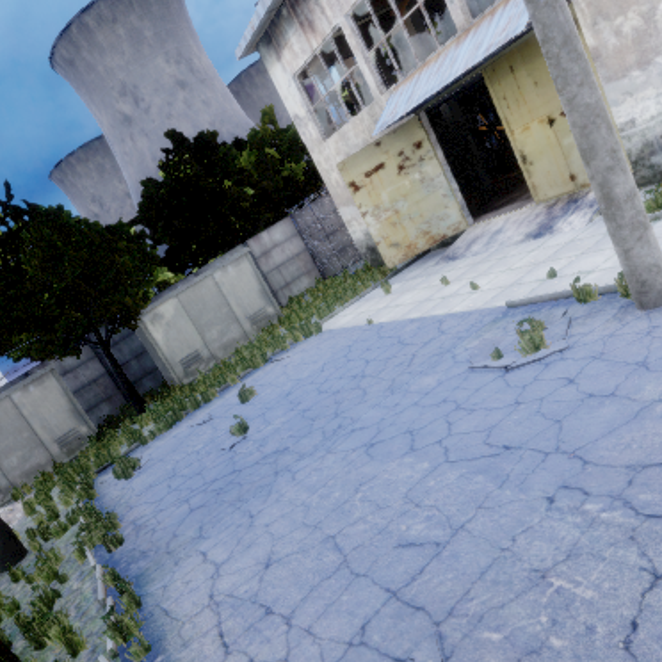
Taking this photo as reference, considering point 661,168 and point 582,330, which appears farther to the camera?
point 661,168

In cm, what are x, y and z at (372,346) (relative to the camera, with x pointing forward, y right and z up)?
(1390, 93, -44)

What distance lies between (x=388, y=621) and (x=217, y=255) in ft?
88.3

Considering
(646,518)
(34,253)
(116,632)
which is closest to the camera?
(646,518)

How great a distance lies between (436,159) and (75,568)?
15.9 m

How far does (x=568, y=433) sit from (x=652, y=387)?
1.01m

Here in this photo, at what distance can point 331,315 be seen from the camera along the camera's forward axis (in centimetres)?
1995

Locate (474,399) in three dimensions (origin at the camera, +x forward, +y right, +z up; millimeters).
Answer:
(8440, 2016, -1037)

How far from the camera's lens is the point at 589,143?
26.3 feet

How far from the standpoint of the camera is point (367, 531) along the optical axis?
6.47m

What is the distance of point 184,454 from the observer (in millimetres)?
13315

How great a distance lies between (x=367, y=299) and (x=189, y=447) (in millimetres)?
8533

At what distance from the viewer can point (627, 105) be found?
14.4m

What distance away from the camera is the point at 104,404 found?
79.7 feet

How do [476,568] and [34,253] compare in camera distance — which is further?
[34,253]

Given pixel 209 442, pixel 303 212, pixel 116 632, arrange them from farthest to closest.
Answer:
1. pixel 303 212
2. pixel 209 442
3. pixel 116 632

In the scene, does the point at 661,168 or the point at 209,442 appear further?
the point at 661,168

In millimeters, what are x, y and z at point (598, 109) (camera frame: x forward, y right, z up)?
(7916, 3233, 2654)

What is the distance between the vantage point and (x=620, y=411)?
643cm

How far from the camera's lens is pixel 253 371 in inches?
724

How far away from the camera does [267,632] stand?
18.1 feet

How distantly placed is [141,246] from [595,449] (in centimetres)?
1868

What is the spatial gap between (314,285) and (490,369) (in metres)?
20.8
